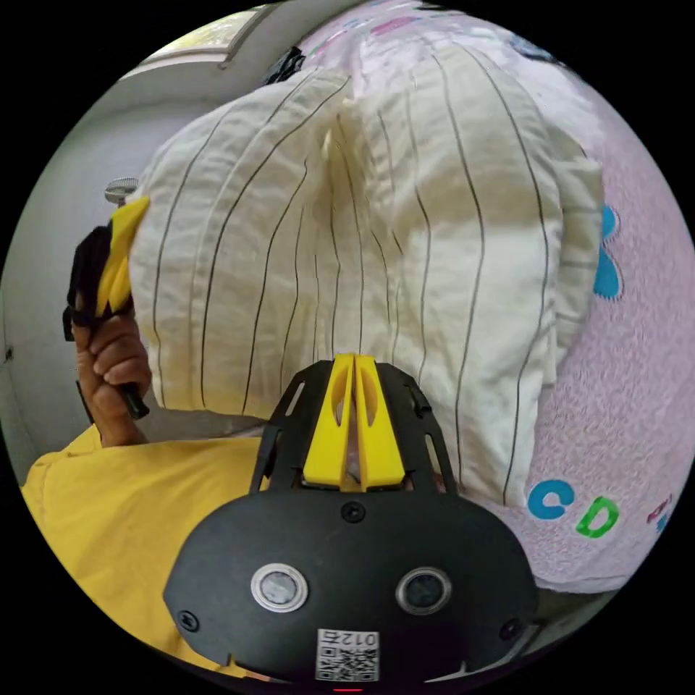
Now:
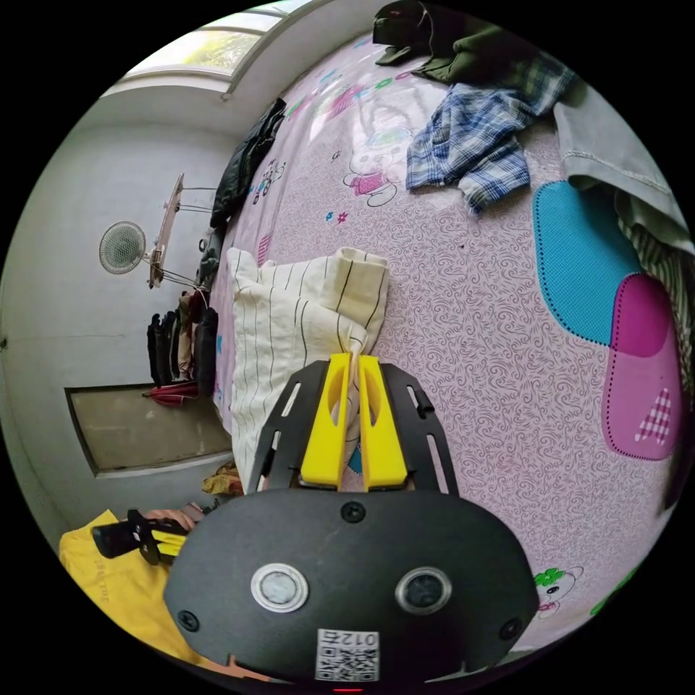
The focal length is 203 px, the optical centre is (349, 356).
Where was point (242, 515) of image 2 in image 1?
on the gripper
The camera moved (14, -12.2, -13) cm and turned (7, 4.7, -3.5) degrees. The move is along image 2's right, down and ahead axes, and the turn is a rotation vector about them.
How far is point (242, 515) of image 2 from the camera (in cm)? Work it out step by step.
In image 1: it moves with the camera, so can't triangulate
Estimated depth ≈ 4.0 cm
